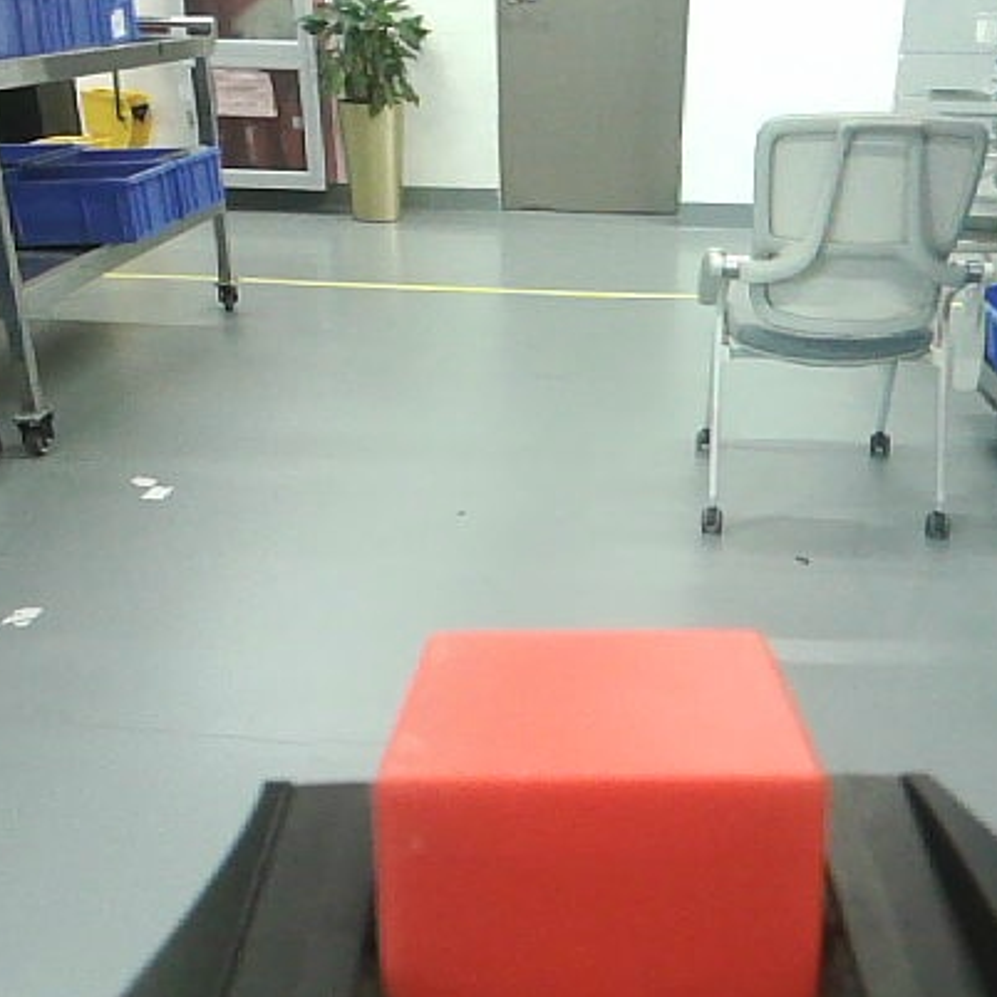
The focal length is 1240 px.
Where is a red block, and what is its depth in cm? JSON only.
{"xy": [603, 799], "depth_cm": 8.7}
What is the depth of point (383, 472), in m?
2.831
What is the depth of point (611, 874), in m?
0.089
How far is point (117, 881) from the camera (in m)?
1.579
